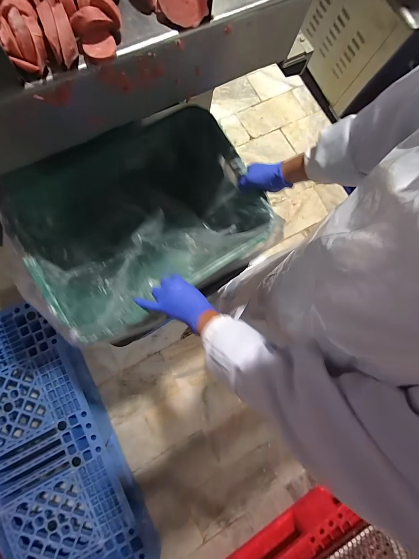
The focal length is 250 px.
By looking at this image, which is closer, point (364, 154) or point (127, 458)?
point (364, 154)

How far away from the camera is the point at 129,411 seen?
3.481 feet

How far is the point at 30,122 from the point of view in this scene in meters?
0.300

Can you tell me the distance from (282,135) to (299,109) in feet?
0.719

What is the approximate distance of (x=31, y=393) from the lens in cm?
93.1

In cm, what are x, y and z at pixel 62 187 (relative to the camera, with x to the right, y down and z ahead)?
(-36.6, -22.9, 58.2)

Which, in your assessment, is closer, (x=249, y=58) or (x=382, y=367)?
(x=382, y=367)

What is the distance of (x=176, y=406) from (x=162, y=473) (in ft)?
0.898

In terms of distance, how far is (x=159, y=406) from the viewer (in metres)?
1.100

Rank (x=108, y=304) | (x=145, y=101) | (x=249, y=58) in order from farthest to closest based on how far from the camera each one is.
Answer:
1. (x=108, y=304)
2. (x=249, y=58)
3. (x=145, y=101)

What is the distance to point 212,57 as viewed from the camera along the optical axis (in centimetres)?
37.3

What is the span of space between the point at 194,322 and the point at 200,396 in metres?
0.847

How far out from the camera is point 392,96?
330 mm

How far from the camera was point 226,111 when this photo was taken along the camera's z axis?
142.4cm

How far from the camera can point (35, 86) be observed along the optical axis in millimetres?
274

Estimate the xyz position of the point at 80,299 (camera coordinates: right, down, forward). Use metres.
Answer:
(-0.301, 0.047, 0.550)

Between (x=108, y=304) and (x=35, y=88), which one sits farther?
(x=108, y=304)

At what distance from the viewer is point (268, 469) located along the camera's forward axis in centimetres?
112.3

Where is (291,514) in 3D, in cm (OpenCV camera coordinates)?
(34.6, 101.1, 108.2)

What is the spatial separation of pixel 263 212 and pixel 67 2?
0.448 metres

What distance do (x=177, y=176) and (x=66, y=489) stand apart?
48.81 inches

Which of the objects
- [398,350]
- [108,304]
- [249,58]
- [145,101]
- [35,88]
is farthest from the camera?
[108,304]

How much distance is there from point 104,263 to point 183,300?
0.252m
